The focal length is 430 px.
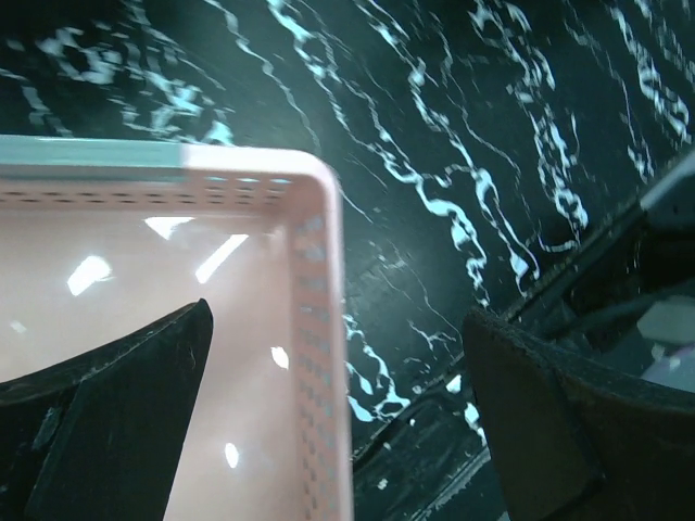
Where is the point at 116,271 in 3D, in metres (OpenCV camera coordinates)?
(-0.127, 0.005, 0.242)

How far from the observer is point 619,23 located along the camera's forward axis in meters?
0.394

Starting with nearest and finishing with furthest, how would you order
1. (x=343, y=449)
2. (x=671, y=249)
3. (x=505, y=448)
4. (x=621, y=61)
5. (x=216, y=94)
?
(x=505, y=448) < (x=343, y=449) < (x=216, y=94) < (x=671, y=249) < (x=621, y=61)

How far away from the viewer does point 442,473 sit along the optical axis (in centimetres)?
33.4

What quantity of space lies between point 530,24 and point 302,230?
0.299 m

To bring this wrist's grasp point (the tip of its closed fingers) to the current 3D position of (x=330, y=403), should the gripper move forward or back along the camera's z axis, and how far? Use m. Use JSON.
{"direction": "forward", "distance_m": 0.049}

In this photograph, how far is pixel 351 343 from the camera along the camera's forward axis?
0.315 m

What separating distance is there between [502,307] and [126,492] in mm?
316

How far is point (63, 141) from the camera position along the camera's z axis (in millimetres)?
159

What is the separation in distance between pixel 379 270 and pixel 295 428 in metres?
0.126

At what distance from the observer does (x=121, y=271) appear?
24.2 cm

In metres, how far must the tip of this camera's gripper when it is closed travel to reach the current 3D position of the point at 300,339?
0.102

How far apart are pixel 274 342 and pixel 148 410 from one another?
164 millimetres

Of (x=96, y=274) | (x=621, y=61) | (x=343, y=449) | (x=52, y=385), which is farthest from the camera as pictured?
(x=621, y=61)

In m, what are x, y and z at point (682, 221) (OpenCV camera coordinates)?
(0.312, -0.038, 0.382)

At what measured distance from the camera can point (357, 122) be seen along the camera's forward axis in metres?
0.319

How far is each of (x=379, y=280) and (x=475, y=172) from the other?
12.2 cm

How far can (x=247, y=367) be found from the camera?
26.2cm

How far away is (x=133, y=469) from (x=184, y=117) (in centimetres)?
24.5

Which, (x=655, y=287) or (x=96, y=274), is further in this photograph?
(x=655, y=287)

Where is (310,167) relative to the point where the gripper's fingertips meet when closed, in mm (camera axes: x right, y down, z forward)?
(-11, -60, 35)

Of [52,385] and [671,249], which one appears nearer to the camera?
[52,385]

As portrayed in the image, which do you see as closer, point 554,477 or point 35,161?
point 554,477

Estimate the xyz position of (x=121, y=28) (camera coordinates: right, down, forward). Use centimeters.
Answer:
(-14.3, -15.3, 27.4)

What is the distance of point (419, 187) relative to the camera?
0.332 m

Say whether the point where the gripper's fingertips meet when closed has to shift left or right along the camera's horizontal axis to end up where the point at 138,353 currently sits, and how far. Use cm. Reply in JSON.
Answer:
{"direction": "left", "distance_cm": 4.5}

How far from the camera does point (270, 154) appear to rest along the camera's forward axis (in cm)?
18.0
